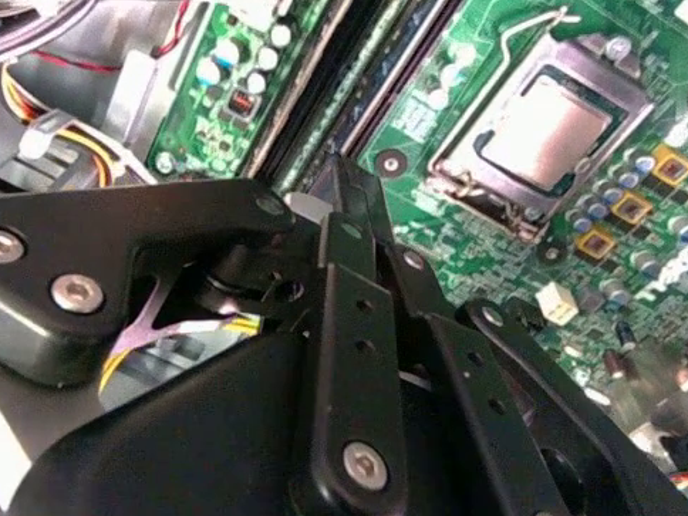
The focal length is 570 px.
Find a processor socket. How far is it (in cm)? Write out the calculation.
Pixel: (515, 158)
Edge pixels: (470, 209), (605, 61)
Apparent size = sqrt((605 - 470)^2 + (209 - 61)^2) = 200 px
True size: about 6.6 cm
Depth = focal length * true size / apparent size = 570 * 6.6 / 200 = 18.8 cm
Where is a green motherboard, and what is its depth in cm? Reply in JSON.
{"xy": [563, 158], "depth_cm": 19.5}
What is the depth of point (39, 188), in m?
0.235
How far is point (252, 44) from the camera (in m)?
0.188
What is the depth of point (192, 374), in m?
0.076
